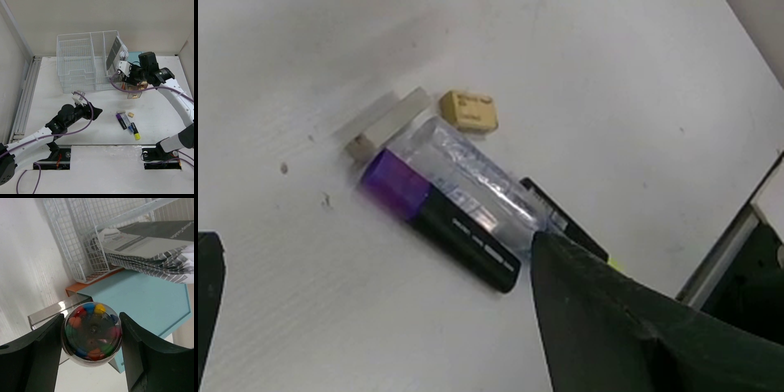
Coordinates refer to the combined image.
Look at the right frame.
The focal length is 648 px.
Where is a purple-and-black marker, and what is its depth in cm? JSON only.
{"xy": [442, 212], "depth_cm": 34.4}
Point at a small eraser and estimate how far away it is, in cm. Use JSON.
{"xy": [470, 111], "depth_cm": 38.7}
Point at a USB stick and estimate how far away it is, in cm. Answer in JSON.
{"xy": [385, 121], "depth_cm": 34.2}
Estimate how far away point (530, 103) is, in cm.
44.1
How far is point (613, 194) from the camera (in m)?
0.46
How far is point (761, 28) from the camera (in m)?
0.68
